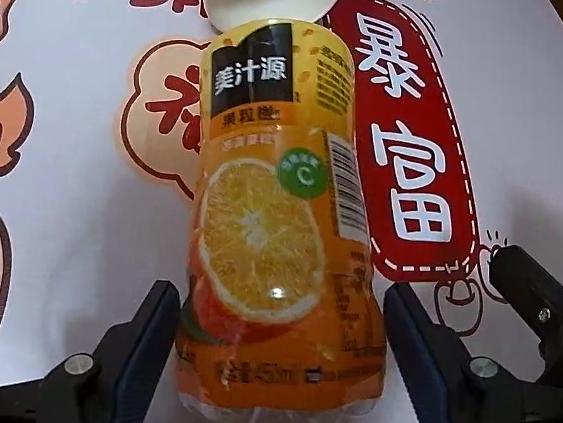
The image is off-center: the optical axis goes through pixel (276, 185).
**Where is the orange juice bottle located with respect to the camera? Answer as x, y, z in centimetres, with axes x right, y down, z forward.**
(0.1, 3.1, 8.8)

